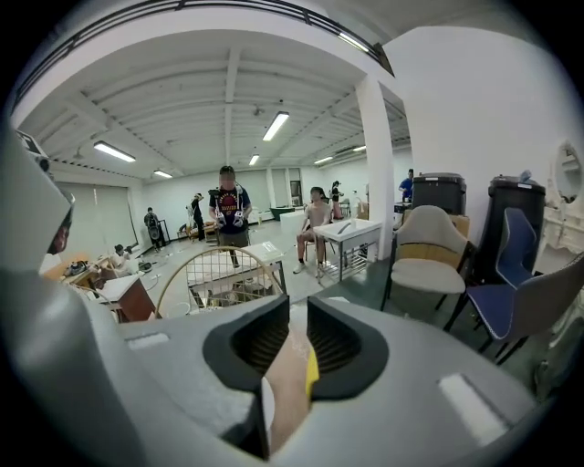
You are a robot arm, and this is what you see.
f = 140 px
Q: For this image, determine the depth of the spot at 305,282. [m] Leave out the unit.
A: 1.87
Q: Measure the spot at 305,282 to the spot at 363,133, straight line. [m] Leave out the unit.
A: 4.19
Q: The spot at 266,174 is how far from the camera in m? Leave out the unit.
A: 5.24
Q: Could you estimate how far the spot at 371,246 is from the camera in m? Leave out the unit.
A: 1.63
Q: Where along the depth axis is the spot at 235,134, counting from the camera in m? Leave out the unit.
A: 2.73
Q: how about the spot at 363,133, is it farther than 7 metres from the camera
(yes/no)
A: No.
Q: Please report how much more distance separates the camera from the spot at 168,217 than from the spot at 335,132. [m] Leave out the unit.
A: 0.92
